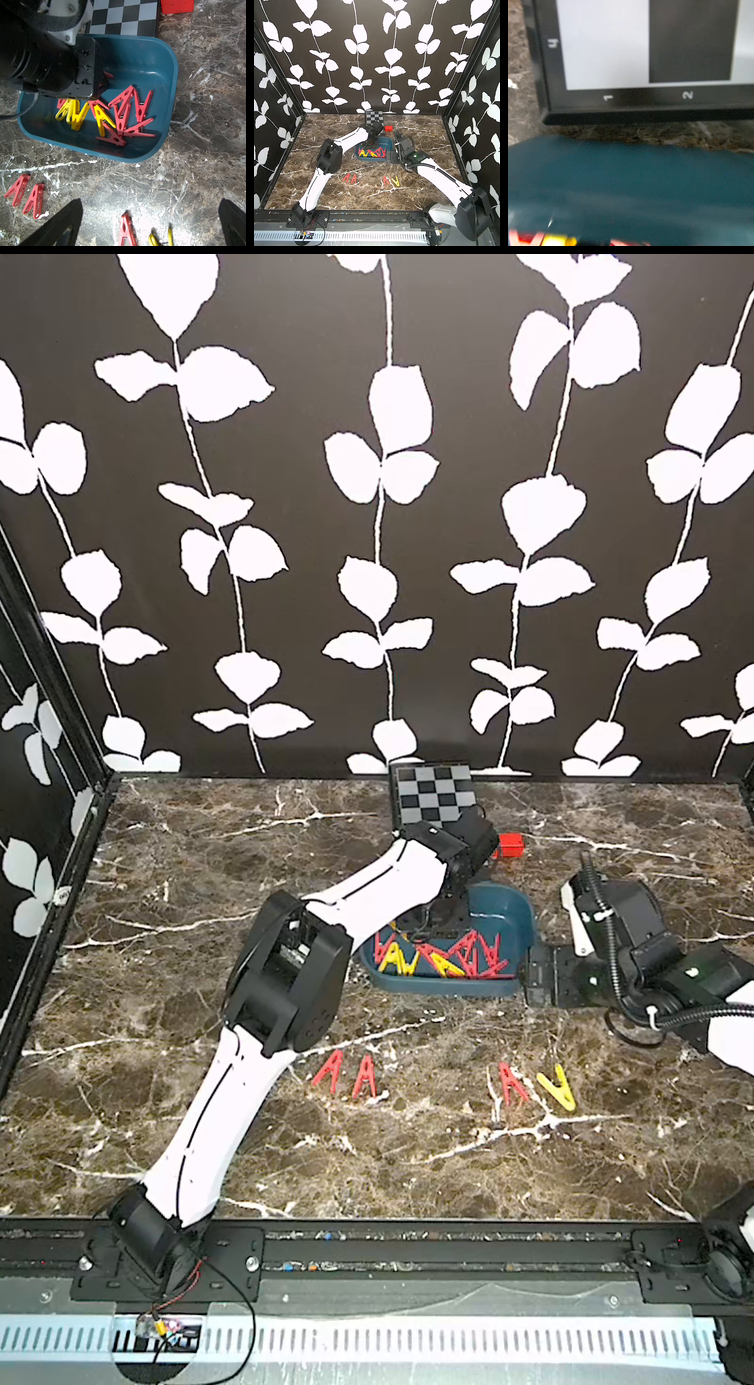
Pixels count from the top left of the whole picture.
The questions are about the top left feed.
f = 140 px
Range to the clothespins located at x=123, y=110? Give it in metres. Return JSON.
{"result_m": 0.253}
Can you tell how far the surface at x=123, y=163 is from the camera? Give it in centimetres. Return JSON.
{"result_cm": 24.5}
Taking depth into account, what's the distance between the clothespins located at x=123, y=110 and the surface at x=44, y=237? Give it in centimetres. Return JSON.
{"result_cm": 19.9}
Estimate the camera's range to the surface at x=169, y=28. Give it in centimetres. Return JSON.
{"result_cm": 25.7}
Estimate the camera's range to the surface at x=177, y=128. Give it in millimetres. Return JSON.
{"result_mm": 220}
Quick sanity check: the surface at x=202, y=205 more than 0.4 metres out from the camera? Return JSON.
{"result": false}
